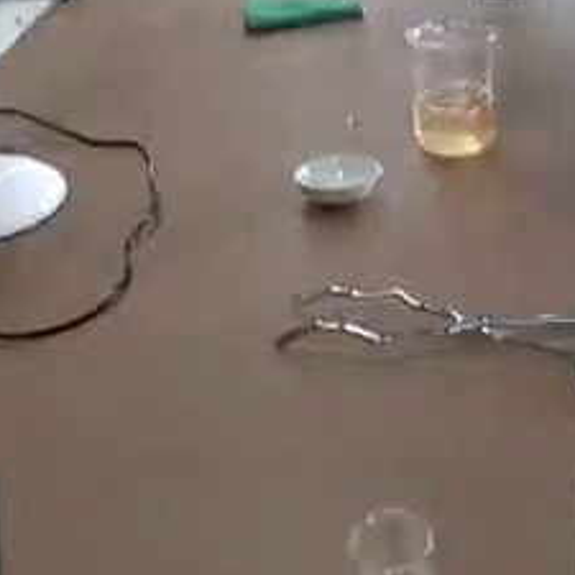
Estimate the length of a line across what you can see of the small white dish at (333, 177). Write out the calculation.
Actual size ≈ 6.1 cm
Edge pixels: (297, 181), (376, 181)
Apparent size = 376 - 297 = 79 px
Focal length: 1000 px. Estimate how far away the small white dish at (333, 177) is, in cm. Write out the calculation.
Depth = focal length × actual size / apparent size = 1000 × 6.1 / 79 = 77.2 cm
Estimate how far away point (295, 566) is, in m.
0.443
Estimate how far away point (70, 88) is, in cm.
108.1
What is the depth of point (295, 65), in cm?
109.3
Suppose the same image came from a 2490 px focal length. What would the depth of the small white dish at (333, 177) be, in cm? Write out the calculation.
Depth = focal length × actual size / apparent size = 2490 × 6.1 / 79 = 192.3 cm
